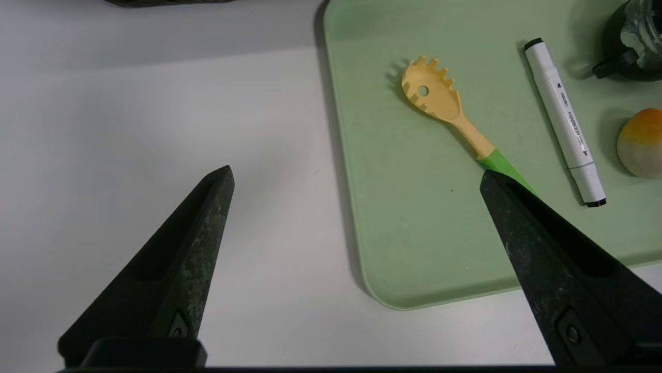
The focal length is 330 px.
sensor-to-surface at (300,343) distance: 25.9 cm
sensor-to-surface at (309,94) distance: 27.9 cm
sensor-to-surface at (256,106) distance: 27.5 cm
